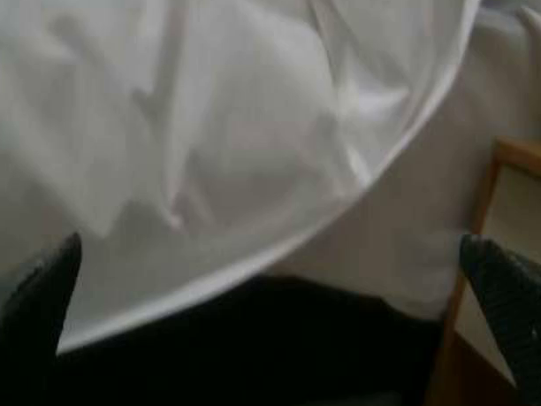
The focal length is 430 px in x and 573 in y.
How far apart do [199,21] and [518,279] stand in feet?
0.71

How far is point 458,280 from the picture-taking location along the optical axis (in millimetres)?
507

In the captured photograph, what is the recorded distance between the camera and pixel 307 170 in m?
0.28

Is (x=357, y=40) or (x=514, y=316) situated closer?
(x=514, y=316)

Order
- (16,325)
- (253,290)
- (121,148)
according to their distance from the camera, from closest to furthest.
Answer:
(16,325)
(121,148)
(253,290)

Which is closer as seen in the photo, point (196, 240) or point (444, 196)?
point (196, 240)

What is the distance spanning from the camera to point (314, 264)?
40.4 centimetres

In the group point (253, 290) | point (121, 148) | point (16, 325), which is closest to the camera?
point (16, 325)

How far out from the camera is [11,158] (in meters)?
0.23

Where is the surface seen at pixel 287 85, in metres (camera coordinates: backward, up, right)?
(-0.283, 0.056, 0.010)

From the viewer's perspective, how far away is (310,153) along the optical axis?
284 mm

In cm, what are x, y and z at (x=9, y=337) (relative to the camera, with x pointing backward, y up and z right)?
(-8.0, -2.0, -5.2)

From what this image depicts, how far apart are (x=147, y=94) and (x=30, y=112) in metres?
0.07

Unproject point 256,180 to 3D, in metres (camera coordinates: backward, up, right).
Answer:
(-0.278, 0.011, -0.009)

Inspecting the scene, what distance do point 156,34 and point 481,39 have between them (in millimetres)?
325

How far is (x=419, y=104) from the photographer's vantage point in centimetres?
31.8

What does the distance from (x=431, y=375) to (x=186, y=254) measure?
387 millimetres

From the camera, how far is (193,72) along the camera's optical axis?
26.5cm

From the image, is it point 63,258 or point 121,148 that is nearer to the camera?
point 63,258

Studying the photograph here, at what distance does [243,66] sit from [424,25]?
13.3 centimetres

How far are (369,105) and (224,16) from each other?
0.11 meters

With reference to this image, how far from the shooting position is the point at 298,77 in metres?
0.29

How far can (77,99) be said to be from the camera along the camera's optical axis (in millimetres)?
242
